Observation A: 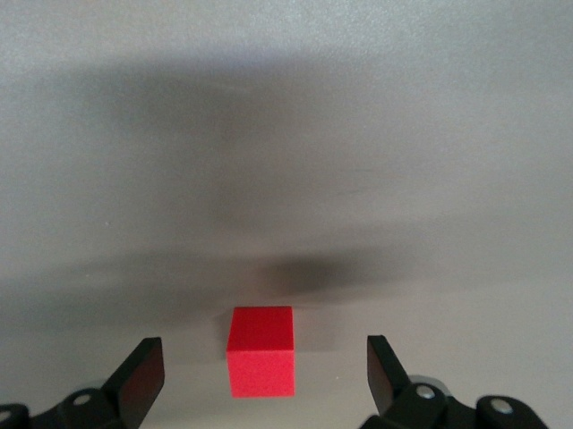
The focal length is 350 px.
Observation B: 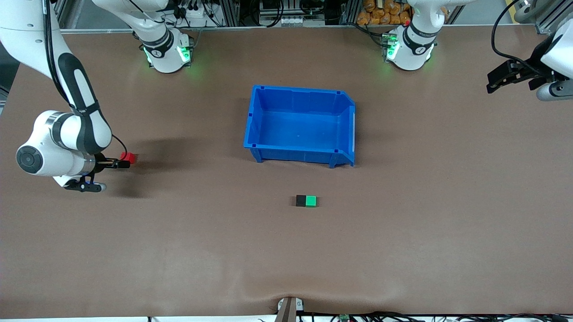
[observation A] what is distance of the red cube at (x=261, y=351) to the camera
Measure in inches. 7.0
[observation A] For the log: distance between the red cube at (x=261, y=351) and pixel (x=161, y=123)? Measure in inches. 4.8
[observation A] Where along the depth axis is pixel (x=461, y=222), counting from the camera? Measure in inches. 7.2
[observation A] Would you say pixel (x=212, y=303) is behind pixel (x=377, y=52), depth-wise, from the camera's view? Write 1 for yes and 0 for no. 1
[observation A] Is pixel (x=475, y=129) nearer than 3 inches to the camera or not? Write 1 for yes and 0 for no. 0
